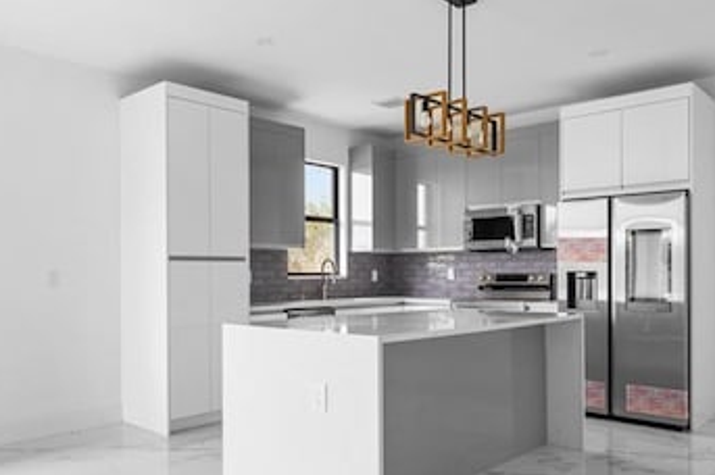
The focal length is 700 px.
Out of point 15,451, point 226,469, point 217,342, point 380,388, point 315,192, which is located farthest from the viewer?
point 315,192

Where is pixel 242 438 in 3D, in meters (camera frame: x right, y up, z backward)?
(-0.54, -0.95, -3.19)

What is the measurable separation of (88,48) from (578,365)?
3651mm

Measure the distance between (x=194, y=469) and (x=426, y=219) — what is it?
154 inches

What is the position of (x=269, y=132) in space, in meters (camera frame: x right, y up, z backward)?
(-0.72, 0.84, -5.61)

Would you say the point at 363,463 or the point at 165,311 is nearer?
the point at 363,463

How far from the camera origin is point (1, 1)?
141 inches

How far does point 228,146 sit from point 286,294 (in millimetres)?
1827

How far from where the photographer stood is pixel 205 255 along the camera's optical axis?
4.79 meters

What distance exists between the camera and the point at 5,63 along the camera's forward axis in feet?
14.0

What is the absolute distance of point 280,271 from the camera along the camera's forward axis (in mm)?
6311

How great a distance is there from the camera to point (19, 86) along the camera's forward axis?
434cm

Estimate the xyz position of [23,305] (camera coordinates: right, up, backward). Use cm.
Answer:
(-217, -44, -429)

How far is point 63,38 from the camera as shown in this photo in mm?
4193

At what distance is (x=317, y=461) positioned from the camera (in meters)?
2.87

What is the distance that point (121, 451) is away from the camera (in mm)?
4051

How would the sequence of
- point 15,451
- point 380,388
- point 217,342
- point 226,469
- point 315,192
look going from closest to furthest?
point 380,388 < point 226,469 < point 15,451 < point 217,342 < point 315,192

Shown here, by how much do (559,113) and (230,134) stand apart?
2.76m

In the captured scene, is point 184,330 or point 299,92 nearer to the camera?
point 184,330

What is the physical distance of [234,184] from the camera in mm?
5054

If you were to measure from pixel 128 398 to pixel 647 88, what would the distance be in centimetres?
459

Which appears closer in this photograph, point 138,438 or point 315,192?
point 138,438

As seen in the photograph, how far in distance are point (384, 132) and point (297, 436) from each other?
4.78 m
